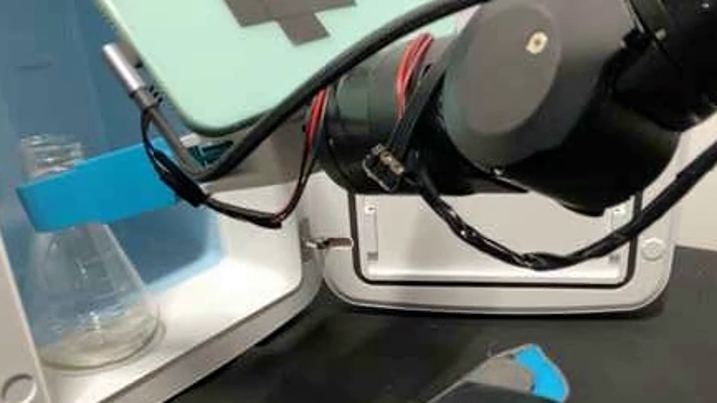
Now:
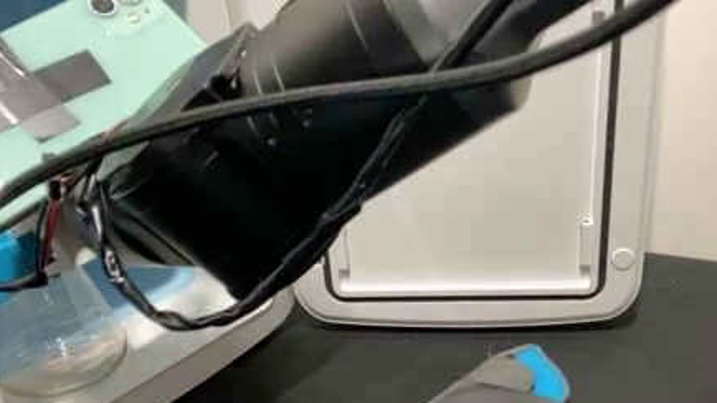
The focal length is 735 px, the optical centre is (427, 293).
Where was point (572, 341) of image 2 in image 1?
[595, 330]
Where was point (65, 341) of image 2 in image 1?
[99, 314]
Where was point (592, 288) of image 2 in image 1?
[620, 277]
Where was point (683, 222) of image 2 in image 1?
[711, 214]
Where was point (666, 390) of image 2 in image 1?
[693, 382]
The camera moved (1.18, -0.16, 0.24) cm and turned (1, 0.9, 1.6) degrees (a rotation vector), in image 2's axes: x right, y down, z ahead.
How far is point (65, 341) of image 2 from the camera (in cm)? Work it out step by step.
Same point in image 1: (99, 314)
Lens distortion: small
Without the rotation = (99, 314) rotated by (-1, -0.9, -1.6) degrees = (86, 336)
Shift in x = 86 - 65 = 21 px
Pixels from centre = 86 - 427 = -341 px
Depth = (focal length * move right - pixels from centre * move ahead) / shift = (735 * 1.18 - (-341) * 0.24) / 21 = (867.3 - (-81.84)) / 21 = 949.14 / 21 = 45.2 cm
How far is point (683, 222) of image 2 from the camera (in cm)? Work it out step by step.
Same point in image 1: (711, 214)
Lens distortion: small
Without the rotation = (711, 214) rotated by (-1, -0.9, -1.6) degrees = (695, 220)
Shift in x = 695 - 683 = 12 px
Pixels from centre = 695 - 427 = 268 px
Depth = (focal length * move right - pixels from centre * move ahead) / shift = (735 * 1.18 - 268 * 0.24) / 12 = (867.3 - 64.32) / 12 = 802.98 / 12 = 66.9 cm
